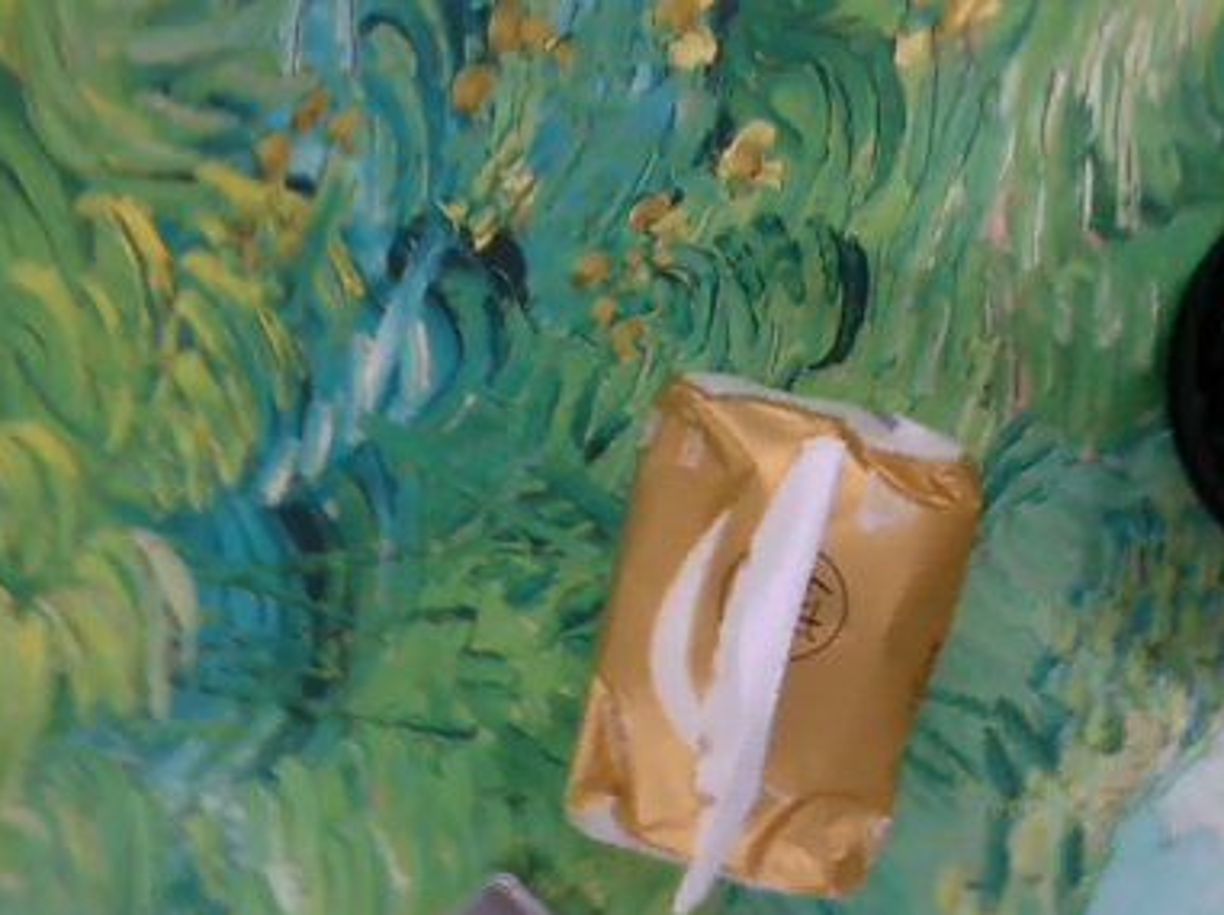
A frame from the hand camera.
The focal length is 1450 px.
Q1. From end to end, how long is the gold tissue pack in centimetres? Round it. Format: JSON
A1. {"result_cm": 13}

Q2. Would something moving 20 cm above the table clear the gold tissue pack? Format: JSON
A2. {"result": true}

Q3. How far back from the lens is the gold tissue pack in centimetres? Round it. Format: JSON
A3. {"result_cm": 37}

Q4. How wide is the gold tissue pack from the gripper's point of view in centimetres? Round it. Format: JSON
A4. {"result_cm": 9}

